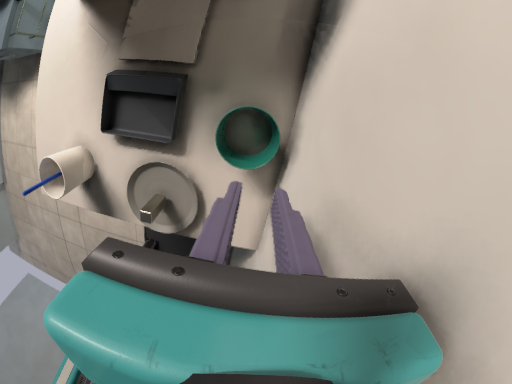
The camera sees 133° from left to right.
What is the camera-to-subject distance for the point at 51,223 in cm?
164.1

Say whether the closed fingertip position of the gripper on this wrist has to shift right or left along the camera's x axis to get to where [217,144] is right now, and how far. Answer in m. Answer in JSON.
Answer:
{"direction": "left", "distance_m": 0.067}

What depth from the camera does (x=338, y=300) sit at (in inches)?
2.62

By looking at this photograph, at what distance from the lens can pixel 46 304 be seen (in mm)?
1791

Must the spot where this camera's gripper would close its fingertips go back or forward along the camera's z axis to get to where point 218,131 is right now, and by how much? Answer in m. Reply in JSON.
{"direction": "forward", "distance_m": 0.161}

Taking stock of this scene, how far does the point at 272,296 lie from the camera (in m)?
0.066

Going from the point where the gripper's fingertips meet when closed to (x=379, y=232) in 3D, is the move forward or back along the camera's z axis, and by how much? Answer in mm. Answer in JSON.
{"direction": "back", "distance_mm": 91}

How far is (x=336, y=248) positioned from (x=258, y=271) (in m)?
0.112

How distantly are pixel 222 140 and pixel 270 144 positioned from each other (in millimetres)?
96

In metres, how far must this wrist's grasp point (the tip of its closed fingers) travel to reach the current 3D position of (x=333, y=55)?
0.217

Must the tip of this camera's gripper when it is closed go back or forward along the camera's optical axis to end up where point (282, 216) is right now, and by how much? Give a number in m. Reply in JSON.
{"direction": "back", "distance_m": 0.058}

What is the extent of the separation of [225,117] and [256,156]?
0.365 ft

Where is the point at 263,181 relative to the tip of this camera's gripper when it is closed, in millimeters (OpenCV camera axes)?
(16, -28, 270)

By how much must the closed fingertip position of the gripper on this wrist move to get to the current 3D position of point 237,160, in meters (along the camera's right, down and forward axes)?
(-0.036, -0.064, 0.204)

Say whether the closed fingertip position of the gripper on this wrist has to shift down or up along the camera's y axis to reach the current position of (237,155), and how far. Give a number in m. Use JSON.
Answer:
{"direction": "up", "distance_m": 0.078}

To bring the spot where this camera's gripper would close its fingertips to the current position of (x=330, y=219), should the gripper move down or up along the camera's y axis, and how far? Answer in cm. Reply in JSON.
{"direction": "down", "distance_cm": 2.0}

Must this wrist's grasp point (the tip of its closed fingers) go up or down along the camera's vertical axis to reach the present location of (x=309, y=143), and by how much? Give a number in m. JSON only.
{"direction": "up", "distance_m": 0.072}

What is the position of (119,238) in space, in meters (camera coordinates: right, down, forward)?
(-1.225, 0.417, 1.691)

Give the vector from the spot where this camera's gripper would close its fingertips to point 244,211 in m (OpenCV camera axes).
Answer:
(-0.027, 0.040, 0.298)

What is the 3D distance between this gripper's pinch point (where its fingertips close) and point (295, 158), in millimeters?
176
